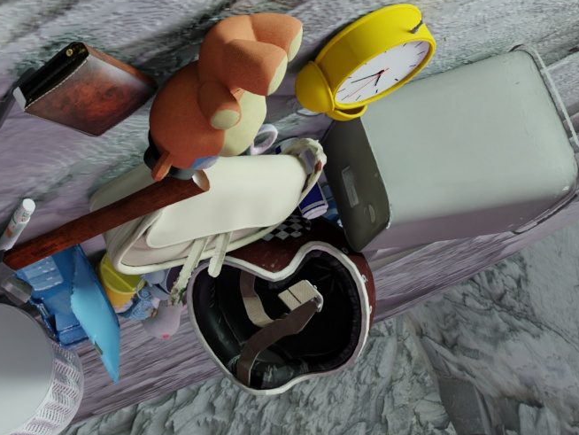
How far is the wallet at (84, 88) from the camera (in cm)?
64.0
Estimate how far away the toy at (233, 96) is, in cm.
67.1
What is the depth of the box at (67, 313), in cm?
102.3
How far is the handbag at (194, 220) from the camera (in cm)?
88.6
